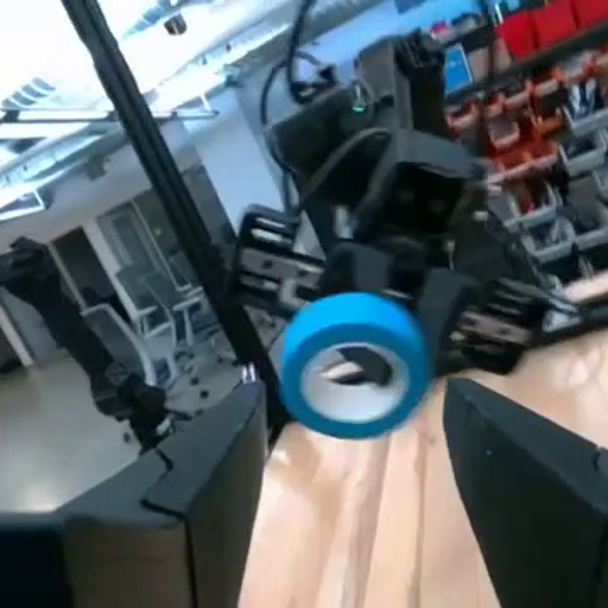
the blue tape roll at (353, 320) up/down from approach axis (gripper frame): 2.7 centimetres down
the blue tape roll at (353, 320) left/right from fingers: 1.1 centimetres to the right
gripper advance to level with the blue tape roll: 10.9 centimetres
